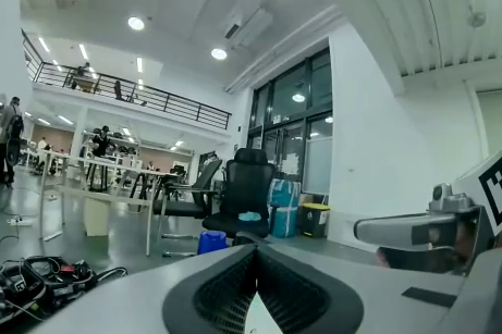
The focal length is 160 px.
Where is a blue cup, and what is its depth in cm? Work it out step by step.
Location: (213, 242)
Opposite edges: (198, 242), (227, 242)
Size in pixels = 227 − 198 = 29 px
Real size ≈ 5.4 cm
Depth = focal length × real size / size in pixels = 160 × 5.4 / 29 = 29.8 cm
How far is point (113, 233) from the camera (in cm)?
136.2
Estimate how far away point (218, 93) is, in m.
6.339
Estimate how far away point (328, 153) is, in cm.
323.8
